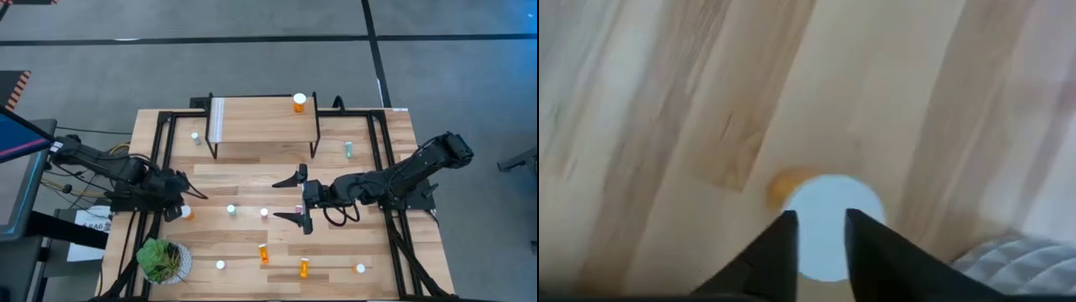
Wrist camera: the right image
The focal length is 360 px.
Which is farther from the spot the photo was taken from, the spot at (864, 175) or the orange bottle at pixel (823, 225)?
spot at (864, 175)

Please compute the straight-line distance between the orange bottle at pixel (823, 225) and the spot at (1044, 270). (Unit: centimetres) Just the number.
13.4

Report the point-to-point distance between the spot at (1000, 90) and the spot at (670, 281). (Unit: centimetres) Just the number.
24.2

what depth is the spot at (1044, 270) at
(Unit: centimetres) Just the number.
19.4

